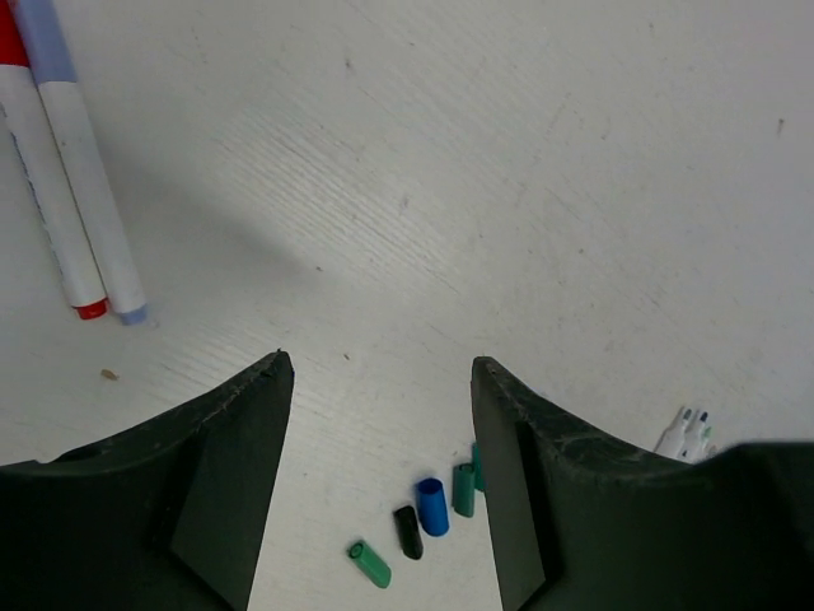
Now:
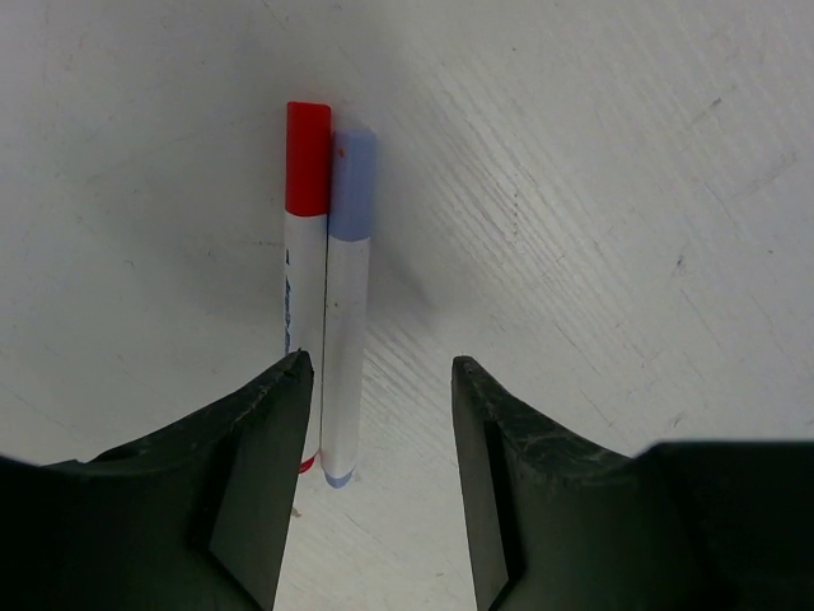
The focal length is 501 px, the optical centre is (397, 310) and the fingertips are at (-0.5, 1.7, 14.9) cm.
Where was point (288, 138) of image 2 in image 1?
out of view
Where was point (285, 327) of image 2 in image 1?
[27, 179]
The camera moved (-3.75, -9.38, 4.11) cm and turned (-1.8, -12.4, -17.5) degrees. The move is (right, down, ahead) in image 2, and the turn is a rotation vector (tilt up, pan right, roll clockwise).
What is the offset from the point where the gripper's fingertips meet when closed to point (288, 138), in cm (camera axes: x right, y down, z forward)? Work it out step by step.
In image 1: out of view, so can't triangulate
Depth by eye ~ 14.0 cm
Right of the camera = (x - centre x) * depth / focal length = (288 - 397) * 14.0 / 501 = -3.0 cm
Down from the camera = (y - centre y) * depth / focal length = (138 - 310) * 14.0 / 501 = -4.8 cm
From the fingertips = (right, down, depth) - fingertips = (-3.0, -4.8, 14.0) - (-0.5, 1.7, 14.9) = (-2.5, -6.5, -0.9) cm
Between the fingers? no
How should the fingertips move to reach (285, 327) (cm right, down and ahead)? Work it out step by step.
In image 1: (27, 179)
Lens distortion: small
With the camera's turn undone = (27, 179) rotated by (1.8, 12.4, 17.5) degrees = (219, 98)
Shift in y = 98 - 327 = -229 px
Pixels from centre = 98 - 310 = -212 px
Depth = (focal length * move down - pixels from centre * move ahead) / shift = (501 * (-9.38) - (-212) * 4.11) / (-229) = (-4699.38 - (-871.32)) / (-229) = -3828.06 / (-229) = 16.7 cm
Right of the camera = (x - centre x) * depth / focal length = (285 - 397) * 16.7 / 501 = -3.7 cm
Down from the camera = (y - centre y) * depth / focal length = (327 - 310) * 16.7 / 501 = 0.6 cm
From the fingertips = (right, down, depth) - fingertips = (-3.7, 0.6, 16.7) - (-0.5, 1.7, 14.9) = (-3.2, -1.1, 1.8) cm
Between the fingers? no
